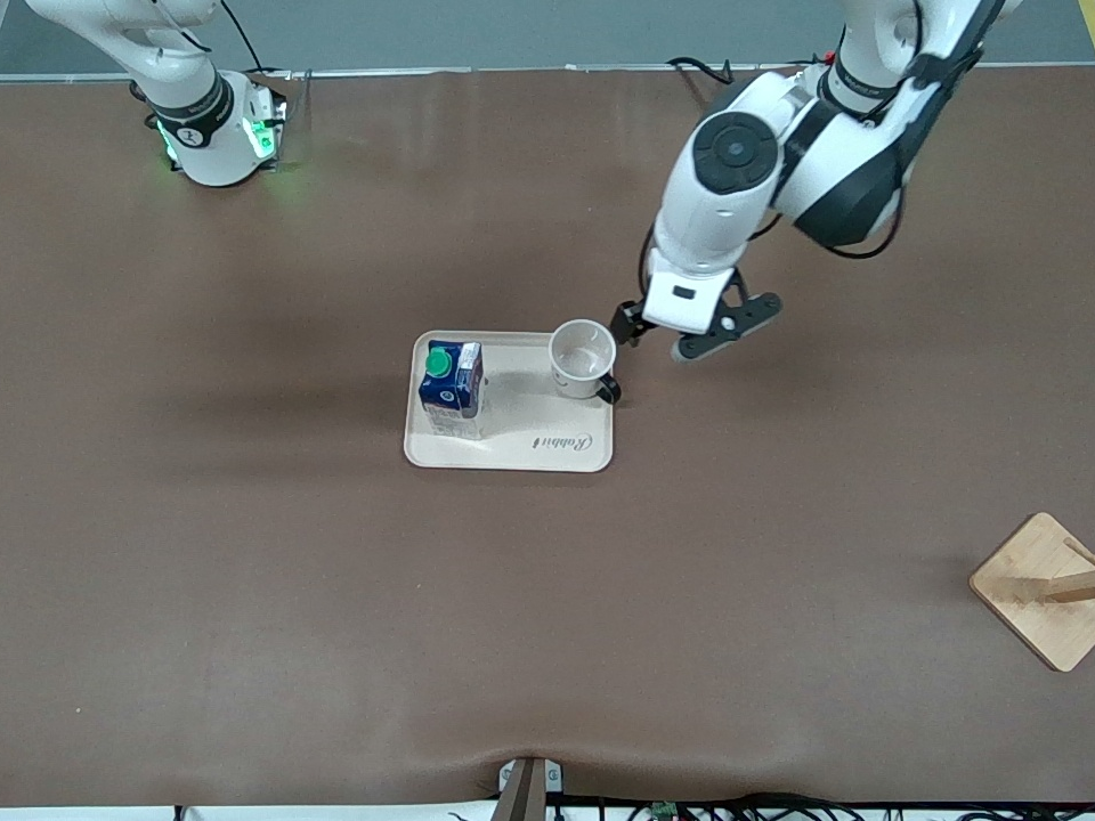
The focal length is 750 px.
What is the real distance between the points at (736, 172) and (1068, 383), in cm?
86.9
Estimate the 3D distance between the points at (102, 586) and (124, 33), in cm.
75.9
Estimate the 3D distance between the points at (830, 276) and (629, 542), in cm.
54.6
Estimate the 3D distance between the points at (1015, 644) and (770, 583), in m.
0.324
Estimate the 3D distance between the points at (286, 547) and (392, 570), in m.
0.156
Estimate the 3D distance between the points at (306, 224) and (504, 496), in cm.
57.6
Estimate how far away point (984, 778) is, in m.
0.943
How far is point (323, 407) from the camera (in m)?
1.143
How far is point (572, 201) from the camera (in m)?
1.247
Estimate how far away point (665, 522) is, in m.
1.064
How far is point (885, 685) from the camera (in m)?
0.986
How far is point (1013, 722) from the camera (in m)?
0.964
